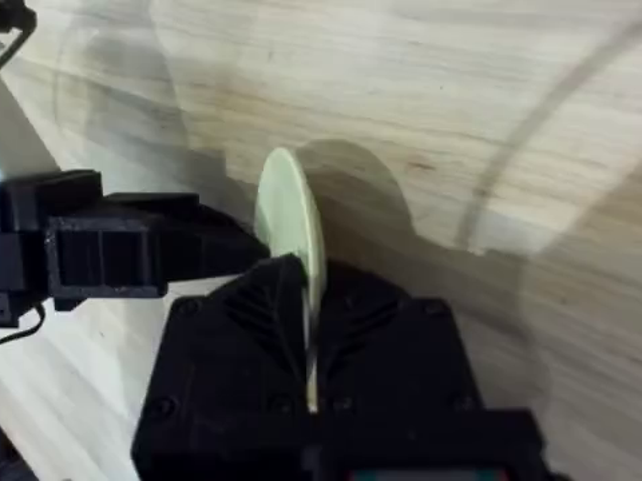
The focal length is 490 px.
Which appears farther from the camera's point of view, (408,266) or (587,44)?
(408,266)

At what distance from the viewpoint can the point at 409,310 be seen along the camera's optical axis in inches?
6.13

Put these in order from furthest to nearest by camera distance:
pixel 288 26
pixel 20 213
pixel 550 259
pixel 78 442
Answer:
1. pixel 78 442
2. pixel 288 26
3. pixel 20 213
4. pixel 550 259

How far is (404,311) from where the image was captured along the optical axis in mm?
155

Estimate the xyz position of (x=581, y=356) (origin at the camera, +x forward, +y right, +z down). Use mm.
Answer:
(183, 95, 43)

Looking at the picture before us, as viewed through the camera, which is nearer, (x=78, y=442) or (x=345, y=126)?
(x=345, y=126)

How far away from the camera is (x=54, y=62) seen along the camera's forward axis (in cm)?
39.2

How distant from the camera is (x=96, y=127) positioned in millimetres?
368

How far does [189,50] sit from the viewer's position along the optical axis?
286mm

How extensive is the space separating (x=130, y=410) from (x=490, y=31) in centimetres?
39.4

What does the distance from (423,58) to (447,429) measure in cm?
14.8

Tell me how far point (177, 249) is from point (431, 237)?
116 millimetres

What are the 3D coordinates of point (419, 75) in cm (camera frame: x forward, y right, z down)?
(20.2, 4.0, -6.8)

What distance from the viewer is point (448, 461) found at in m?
0.103

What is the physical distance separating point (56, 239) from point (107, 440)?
0.319 metres

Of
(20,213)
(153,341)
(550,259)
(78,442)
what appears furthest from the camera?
(78,442)

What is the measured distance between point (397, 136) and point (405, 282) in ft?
0.214

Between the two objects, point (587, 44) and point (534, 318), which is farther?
point (534, 318)

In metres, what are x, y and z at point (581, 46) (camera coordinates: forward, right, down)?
(0.165, 0.087, -0.065)

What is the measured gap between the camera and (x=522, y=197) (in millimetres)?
186

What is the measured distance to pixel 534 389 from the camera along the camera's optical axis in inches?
7.73

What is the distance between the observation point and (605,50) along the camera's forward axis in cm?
16.2

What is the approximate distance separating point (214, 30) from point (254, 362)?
0.209 m
